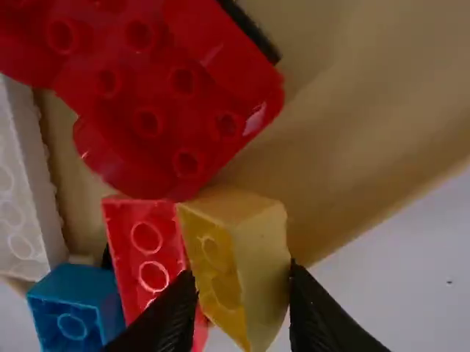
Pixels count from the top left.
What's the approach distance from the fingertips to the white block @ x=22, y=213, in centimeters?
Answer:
2.7cm
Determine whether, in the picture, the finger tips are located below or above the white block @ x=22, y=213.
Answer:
below
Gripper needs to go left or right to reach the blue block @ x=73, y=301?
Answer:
left
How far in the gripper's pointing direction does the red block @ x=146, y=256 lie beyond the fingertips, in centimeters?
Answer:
0.8cm
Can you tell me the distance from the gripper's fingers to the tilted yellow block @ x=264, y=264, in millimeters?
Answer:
17mm
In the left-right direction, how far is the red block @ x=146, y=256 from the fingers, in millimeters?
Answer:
left: 34mm
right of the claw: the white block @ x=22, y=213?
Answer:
no
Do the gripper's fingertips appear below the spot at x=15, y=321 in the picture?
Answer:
no
